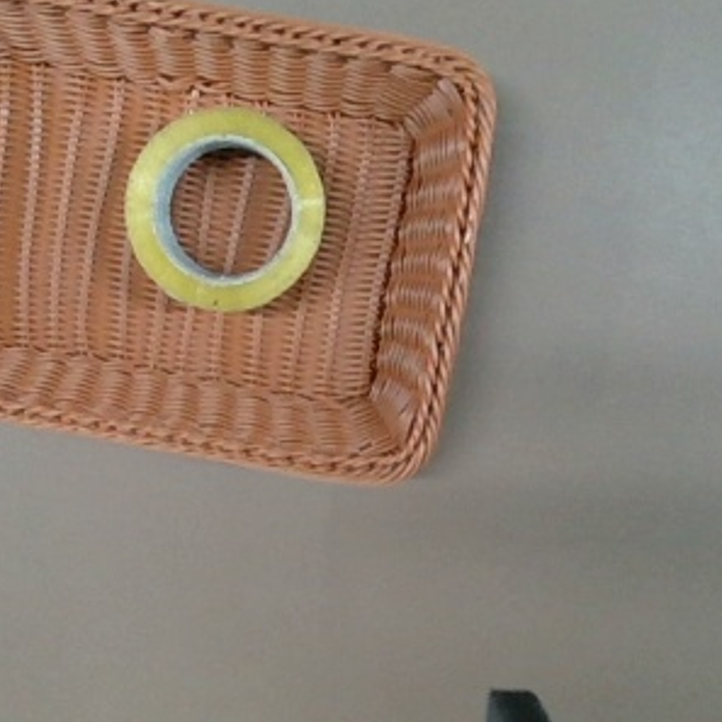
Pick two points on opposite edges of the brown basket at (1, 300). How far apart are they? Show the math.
Physical span ~ 24.4 cm
Edges: (120, 439), (196, 3)
Span in pixels = sqrt((196 - 120)**2 + (439 - 3)**2) = 443 px
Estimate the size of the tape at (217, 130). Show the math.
Physical span ~ 11.1 cm
Edges: (224, 108), (224, 309)
Span in pixels = 309 - 108 = 201 px
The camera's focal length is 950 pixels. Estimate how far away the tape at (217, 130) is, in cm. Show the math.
Distance = focal length * physical span / span in pixels = 950 * 11.1 / 201 = 52.5 cm
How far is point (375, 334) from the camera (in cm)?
58.7
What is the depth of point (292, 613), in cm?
62.2
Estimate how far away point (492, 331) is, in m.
0.591
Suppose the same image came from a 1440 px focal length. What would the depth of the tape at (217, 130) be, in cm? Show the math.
Distance = focal length * physical span / span in pixels = 1440 * 11.1 / 201 = 79.5 cm
